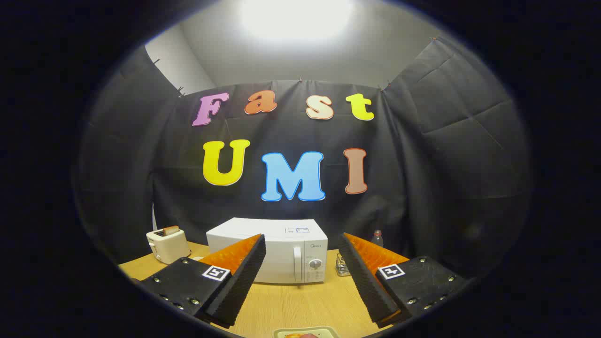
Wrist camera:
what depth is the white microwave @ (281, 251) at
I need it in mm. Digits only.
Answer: 400
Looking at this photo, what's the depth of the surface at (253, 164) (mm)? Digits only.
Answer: 822
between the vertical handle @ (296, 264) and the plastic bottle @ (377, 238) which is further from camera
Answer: plastic bottle
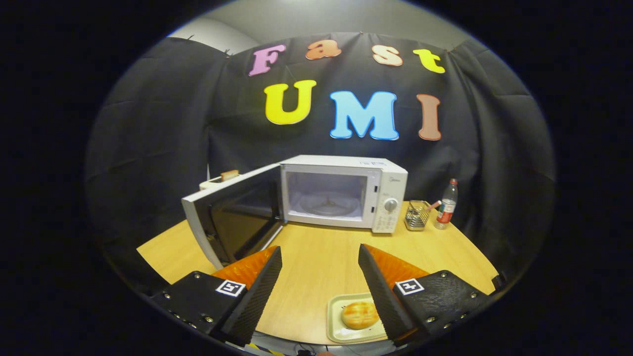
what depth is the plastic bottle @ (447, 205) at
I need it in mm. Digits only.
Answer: 438
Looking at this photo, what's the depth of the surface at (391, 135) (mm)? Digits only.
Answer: 712
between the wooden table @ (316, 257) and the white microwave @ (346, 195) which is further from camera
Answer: white microwave
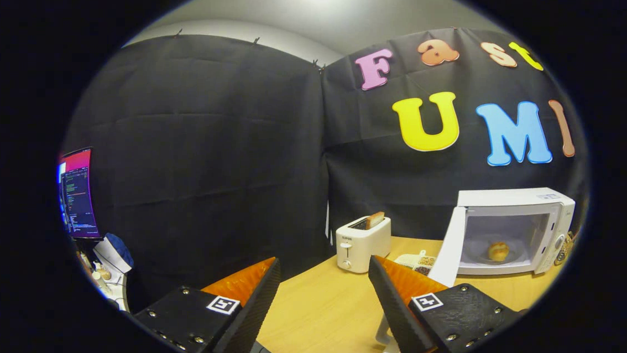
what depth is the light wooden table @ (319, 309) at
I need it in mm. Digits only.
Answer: 317
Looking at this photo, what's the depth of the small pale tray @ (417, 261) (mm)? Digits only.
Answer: 454
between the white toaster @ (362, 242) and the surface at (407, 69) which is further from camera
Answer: surface at (407, 69)
